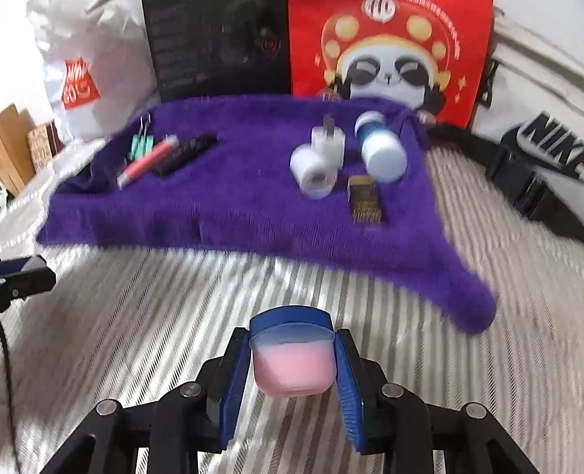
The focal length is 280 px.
[INFO] the striped bed at (516,365)–the purple towel at (239,208) distance: 20cm.
[INFO] estimated depth of the pink jar at (293,365): 10cm.
[INFO] the purple towel at (239,208) distance to camera: 16cm.
[INFO] deeper of point (254,223) and point (219,368): Point (254,223).
[INFO] Euclidean distance point (218,305) to point (469,224): 20cm.
[INFO] real distance the pink jar at (293,365) to point (60,336): 18cm.
[INFO] the striped bed at (516,365) camera range: 12cm.
